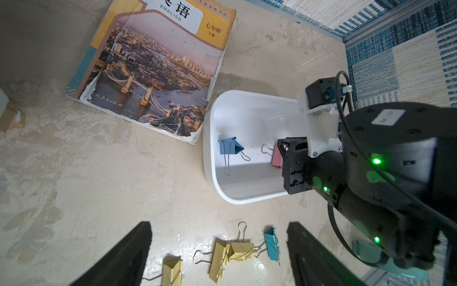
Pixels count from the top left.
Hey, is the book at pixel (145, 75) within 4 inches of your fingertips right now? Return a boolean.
false

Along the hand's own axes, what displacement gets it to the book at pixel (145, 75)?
4.4 inches to the left / 2.3 inches up / 7.4 inches forward

